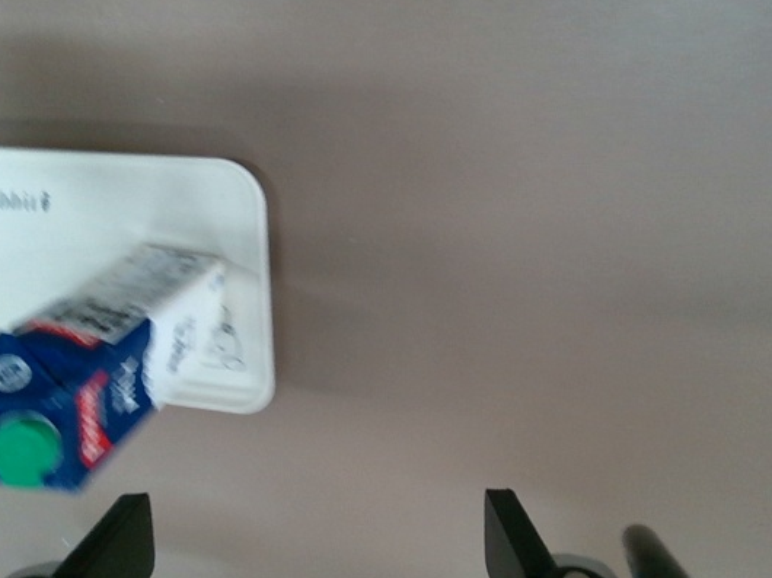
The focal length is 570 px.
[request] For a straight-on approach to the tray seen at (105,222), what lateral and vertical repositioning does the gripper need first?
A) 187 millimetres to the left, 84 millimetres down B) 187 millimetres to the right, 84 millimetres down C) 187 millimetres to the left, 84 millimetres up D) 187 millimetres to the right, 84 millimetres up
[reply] C) 187 millimetres to the left, 84 millimetres up
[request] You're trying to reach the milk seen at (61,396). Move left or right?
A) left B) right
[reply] A) left
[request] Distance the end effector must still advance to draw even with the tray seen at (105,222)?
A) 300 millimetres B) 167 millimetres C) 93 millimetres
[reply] A) 300 millimetres
